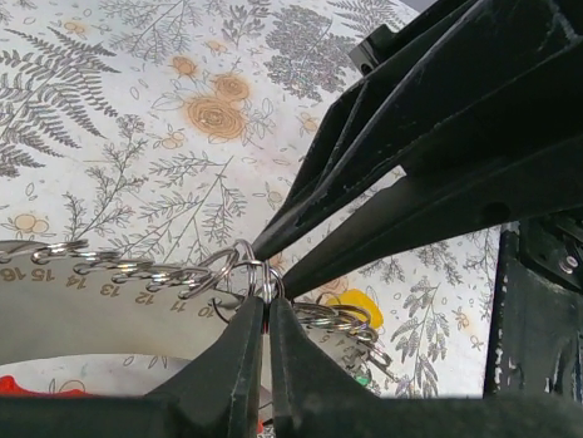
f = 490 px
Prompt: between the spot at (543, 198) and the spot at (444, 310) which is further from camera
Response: The spot at (444, 310), by depth.

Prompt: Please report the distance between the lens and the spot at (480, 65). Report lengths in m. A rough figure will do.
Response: 0.12 m from the camera.

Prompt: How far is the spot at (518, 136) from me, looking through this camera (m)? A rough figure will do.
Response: It's 0.14 m away.

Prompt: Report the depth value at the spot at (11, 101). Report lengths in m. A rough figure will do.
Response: Depth: 0.29 m.

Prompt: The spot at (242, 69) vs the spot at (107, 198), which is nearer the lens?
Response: Pretty sure it's the spot at (107, 198).

